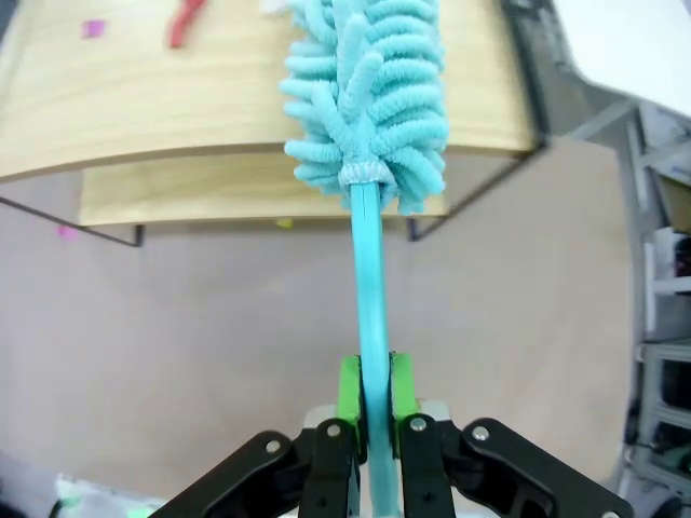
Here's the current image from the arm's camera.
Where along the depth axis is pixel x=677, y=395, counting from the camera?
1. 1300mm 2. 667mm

1

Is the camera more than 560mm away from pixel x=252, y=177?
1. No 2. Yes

1

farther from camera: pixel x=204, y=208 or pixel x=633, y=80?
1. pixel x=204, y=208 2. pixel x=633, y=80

2

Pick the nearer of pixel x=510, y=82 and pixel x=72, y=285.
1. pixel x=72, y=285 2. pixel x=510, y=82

2

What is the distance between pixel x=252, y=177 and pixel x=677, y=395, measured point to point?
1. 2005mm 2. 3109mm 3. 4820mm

1

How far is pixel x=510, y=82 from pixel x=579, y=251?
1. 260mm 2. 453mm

2

